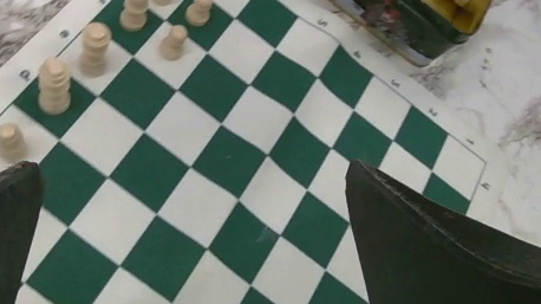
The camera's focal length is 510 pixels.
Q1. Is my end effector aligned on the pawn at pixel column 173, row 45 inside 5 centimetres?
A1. No

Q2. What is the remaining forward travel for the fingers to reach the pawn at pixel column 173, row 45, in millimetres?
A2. 167 millimetres or so.

